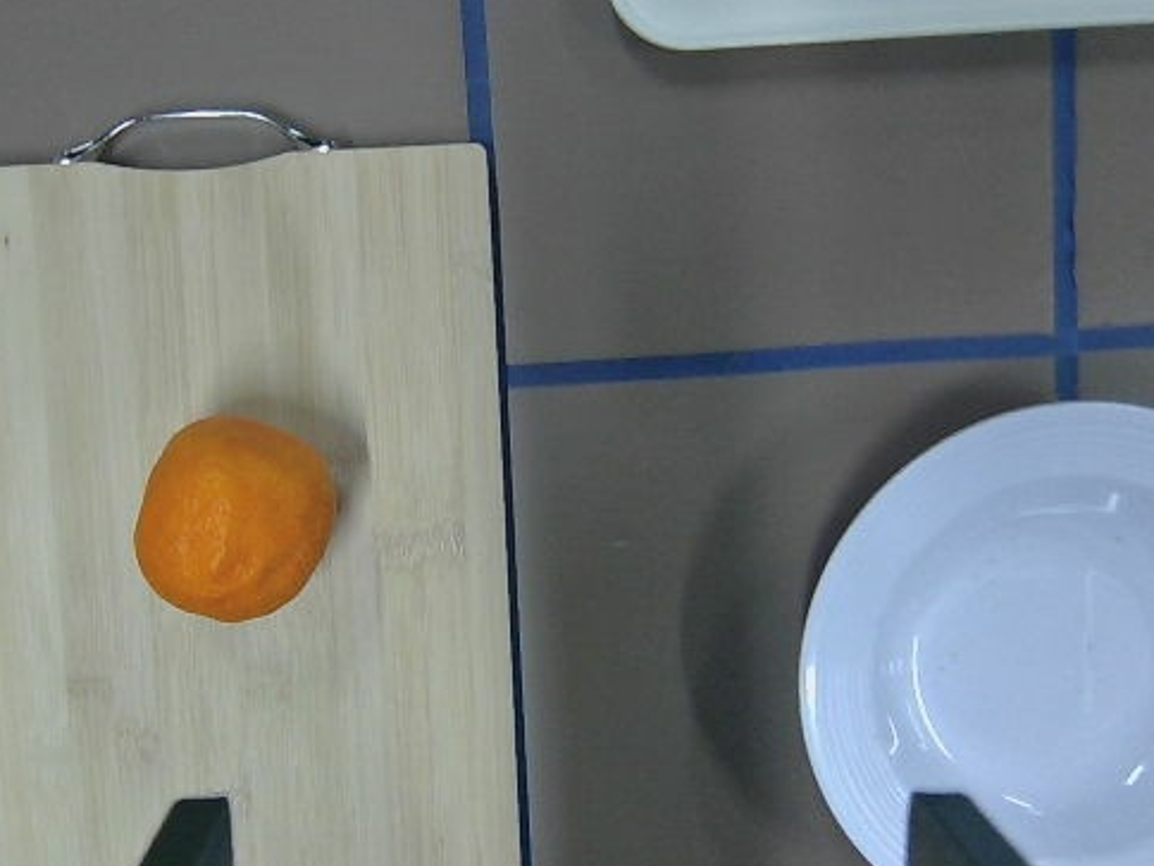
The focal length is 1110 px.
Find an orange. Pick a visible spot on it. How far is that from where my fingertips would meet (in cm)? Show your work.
Where the fingertips would meet: at (559, 823), depth ≈ 16.0 cm
Orange: at (234, 518), depth ≈ 38.9 cm
Forward = object depth − fingertip depth = 38.9 − 16.0 = 22.9 cm
Right of the fingertips ≈ -9.6 cm
Down from the fingertips ≈ -2.5 cm
Total distance = √(forward² + right² + down²) = √(22.9² + (-9.6)² + (-2.5)²) = 25.0 cm
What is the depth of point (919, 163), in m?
0.456
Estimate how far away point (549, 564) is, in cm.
47.4
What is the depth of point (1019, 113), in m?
0.454
